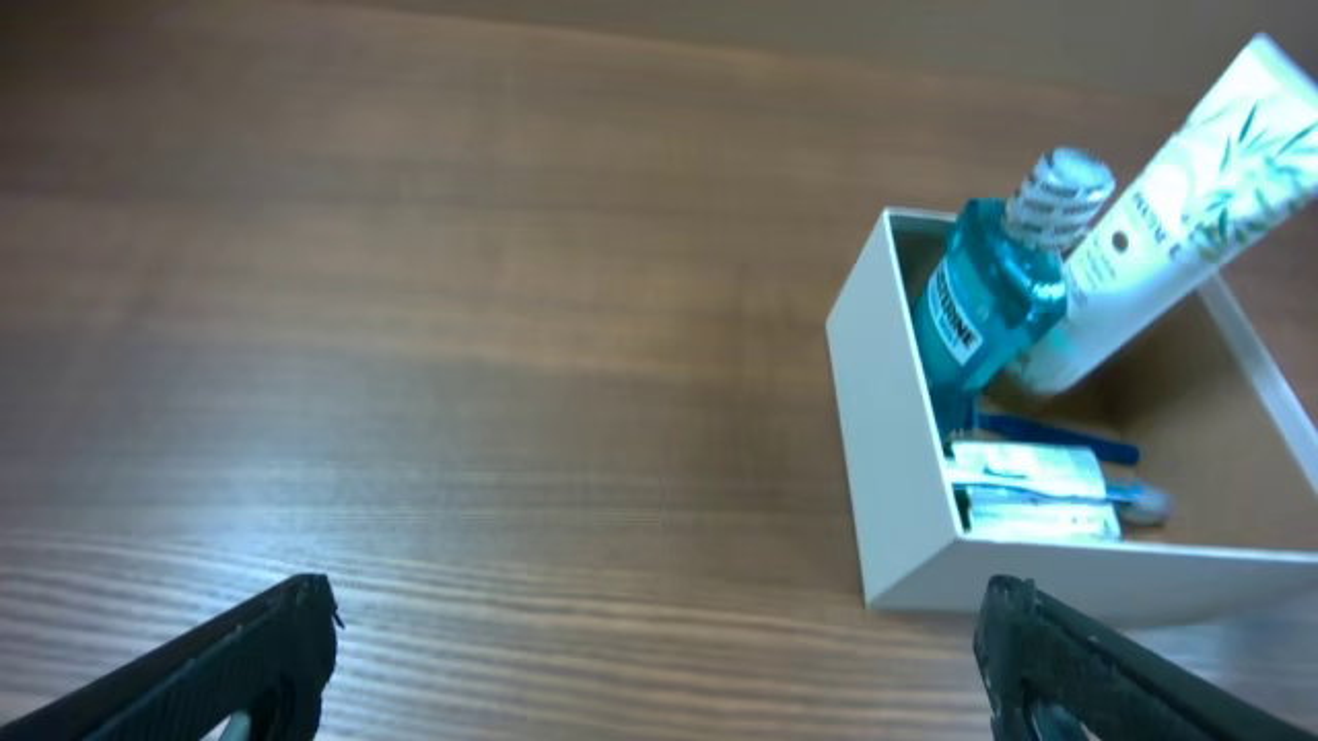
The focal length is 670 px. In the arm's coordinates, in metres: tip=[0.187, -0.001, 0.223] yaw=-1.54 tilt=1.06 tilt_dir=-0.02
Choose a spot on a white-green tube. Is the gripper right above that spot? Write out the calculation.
White-green tube: at (1228, 178)
Where the gripper would land: below the picture
Gap right in the picture ≈ 0.246 m
Gap up in the picture ≈ 0.202 m
Picture right, in the arm's axes = (cos(yaw), sin(yaw)) = (cos(-1.54), sin(-1.54)) = (0.031, -1.000)
Picture up, in the arm's axes = (-sin(yaw), cos(yaw)) = (1.000, 0.031)
Move = gap right × picture right + gap up × picture up = 0.246 × (0.031, -1.000) + 0.202 × (1.000, 0.031) = (0.210, -0.240) m
Target = tip + move = (0.187, -0.001) + (0.210, -0.240) = (0.397, -0.241) m
Distance to move = √(0.210² + (-0.240)²) = 0.319 m
Lined up (within 0.02 m)? 0.319 ≥ 0.02, so no
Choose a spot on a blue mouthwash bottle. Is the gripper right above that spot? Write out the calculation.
Blue mouthwash bottle: at (991, 305)
Where the gripper would land: below the picture
Gap right in the picture ≈ 0.168 m
Gap up in the picture ≈ 0.178 m
Picture right, in the arm's axes = (cos(yaw), sin(yaw)) = (cos(-1.54), sin(-1.54)) = (0.031, -1.000)
Picture up, in the arm's axes = (-sin(yaw), cos(yaw)) = (1.000, 0.031)
Move = gap right × picture right + gap up × picture up = 0.168 × (0.031, -1.000) + 0.178 × (1.000, 0.031) = (0.183, -0.162) m
Target = tip + move = (0.187, -0.001) + (0.183, -0.162) = (0.370, -0.163) m
Distance to move = √(0.183² + (-0.162)²) = 0.244 m
Lined up (within 0.02 m)? 0.244 ≥ 0.02, so no
